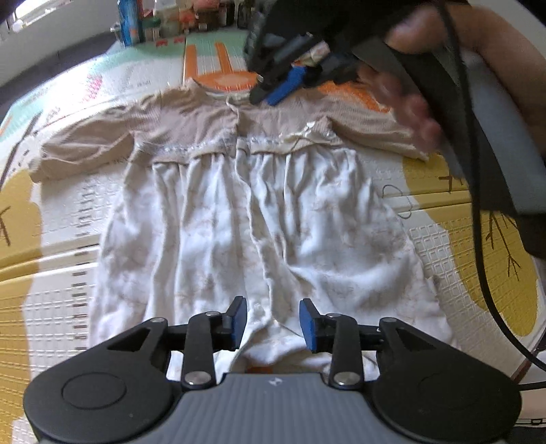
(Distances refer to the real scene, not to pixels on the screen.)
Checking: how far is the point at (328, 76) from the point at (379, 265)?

184 mm.

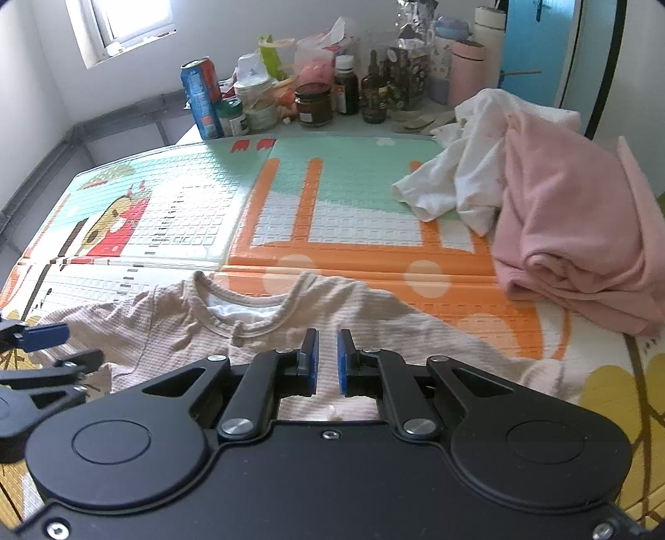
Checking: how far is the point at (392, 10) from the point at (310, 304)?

1107 mm.

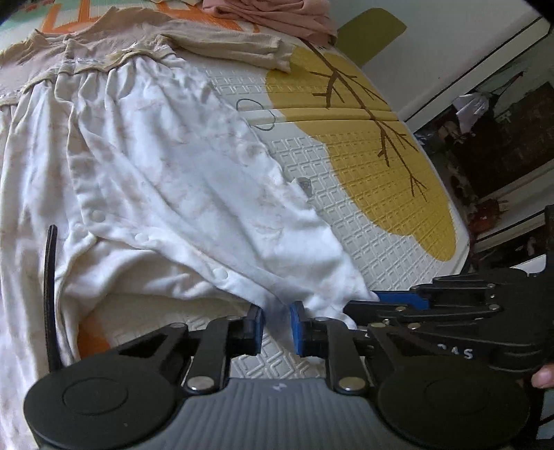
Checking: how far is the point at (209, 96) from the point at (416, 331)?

257 mm.

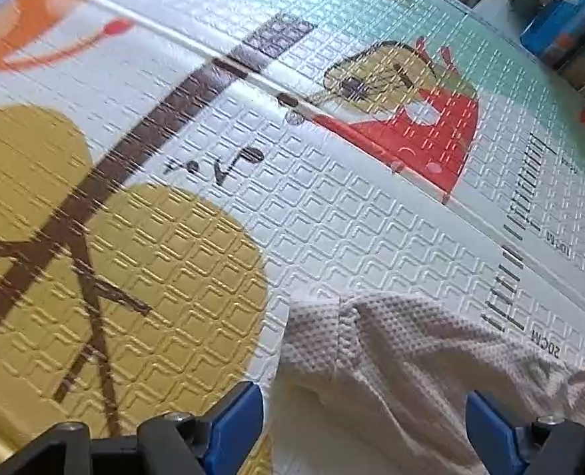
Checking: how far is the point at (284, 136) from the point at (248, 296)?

114 mm.

